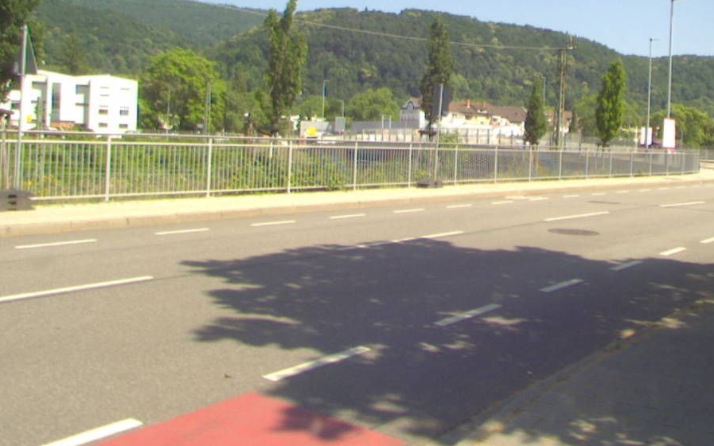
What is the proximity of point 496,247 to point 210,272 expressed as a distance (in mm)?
4430

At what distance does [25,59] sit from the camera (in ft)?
44.7

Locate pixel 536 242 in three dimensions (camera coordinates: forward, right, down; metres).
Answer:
(11.87, 2.77, 0.29)

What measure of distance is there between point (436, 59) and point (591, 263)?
666 inches

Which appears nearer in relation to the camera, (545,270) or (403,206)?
(545,270)

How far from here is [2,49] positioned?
15.2 m

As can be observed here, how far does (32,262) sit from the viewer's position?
8918mm

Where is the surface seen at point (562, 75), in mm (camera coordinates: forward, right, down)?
(52191, 14203, -9750)

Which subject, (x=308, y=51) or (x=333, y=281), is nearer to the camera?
(x=333, y=281)

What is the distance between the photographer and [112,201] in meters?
14.8

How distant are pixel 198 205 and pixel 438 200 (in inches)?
273

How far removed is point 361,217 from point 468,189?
8.14 m

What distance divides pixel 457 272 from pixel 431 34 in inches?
718

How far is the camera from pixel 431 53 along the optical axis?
1019 inches

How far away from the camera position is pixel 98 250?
32.4 feet

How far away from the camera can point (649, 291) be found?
839cm

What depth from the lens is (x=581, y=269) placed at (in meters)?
9.57

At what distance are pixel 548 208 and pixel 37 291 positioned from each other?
1297 cm

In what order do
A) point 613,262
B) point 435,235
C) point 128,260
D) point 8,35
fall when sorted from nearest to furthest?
point 128,260, point 613,262, point 435,235, point 8,35

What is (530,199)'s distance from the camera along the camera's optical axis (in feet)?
68.6

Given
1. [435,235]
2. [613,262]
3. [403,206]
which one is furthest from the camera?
[403,206]

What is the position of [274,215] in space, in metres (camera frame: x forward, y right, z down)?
(15.06, -1.53, -0.16)

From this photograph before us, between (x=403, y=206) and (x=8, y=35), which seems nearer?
(x=8, y=35)
